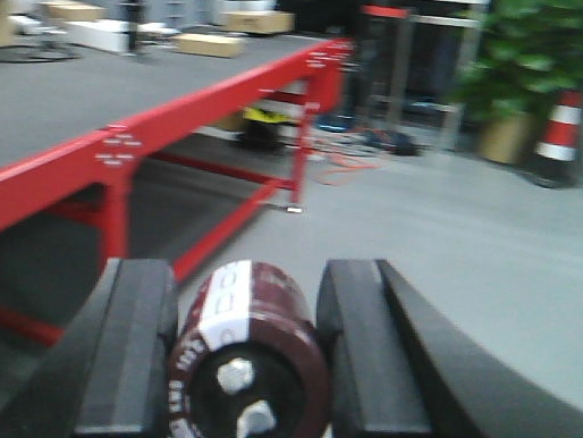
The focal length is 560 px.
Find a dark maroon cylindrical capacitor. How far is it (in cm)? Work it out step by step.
Location: (247, 364)
Edges: (174, 349), (321, 349)
Size in the image = 321 − 174 = 147 px
True size ≈ 2.6 cm
Depth = focal length × true size / size in the image = 560 × 2.6 / 147 = 9.9 cm
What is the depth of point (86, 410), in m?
0.07
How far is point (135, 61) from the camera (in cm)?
180.5
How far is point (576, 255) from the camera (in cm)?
274.8
